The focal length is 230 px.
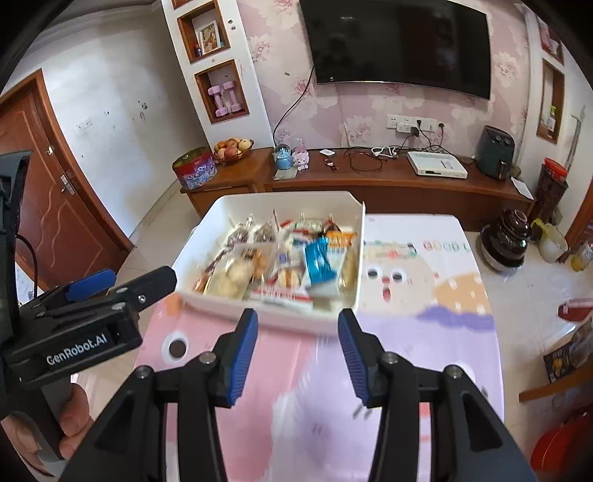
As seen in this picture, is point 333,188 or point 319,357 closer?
point 319,357

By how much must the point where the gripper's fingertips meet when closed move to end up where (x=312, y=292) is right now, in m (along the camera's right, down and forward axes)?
(0.021, 0.015, 0.185)

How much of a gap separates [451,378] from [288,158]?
52.29 inches

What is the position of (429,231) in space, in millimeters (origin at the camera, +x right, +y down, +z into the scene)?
(276, -51, 412)

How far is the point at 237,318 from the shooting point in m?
0.354

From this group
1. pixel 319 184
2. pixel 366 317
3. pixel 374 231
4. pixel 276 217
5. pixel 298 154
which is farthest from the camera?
pixel 298 154

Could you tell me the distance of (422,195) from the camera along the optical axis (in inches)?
41.87

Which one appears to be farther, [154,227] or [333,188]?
[154,227]

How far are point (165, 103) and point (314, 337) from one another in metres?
2.875

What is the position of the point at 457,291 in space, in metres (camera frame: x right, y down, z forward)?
(0.275, 0.062, 0.316)

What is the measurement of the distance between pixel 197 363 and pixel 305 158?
4.357 feet

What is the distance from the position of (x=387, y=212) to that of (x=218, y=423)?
1.259 m

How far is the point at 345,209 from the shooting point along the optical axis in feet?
1.382

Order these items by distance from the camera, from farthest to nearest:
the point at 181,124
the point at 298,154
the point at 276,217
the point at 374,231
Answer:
the point at 181,124 > the point at 298,154 > the point at 276,217 > the point at 374,231

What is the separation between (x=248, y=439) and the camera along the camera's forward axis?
236mm

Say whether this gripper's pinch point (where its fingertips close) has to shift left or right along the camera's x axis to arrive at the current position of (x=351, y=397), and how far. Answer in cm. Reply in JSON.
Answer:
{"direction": "right", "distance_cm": 7.2}

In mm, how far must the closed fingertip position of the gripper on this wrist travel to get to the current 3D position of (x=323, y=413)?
216

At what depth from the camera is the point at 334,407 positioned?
253 mm

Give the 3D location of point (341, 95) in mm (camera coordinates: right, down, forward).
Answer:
(261, -936, 1075)

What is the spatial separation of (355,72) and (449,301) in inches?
47.84

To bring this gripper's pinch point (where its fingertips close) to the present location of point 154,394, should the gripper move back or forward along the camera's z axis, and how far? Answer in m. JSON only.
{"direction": "back", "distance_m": 0.074}

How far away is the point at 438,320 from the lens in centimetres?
29.7

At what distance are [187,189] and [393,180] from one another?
111.5 centimetres

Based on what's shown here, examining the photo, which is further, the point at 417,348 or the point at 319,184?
the point at 319,184

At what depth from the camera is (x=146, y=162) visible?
1.833 metres

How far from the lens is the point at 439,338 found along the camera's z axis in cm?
27.8

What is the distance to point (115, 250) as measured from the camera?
5.590 feet
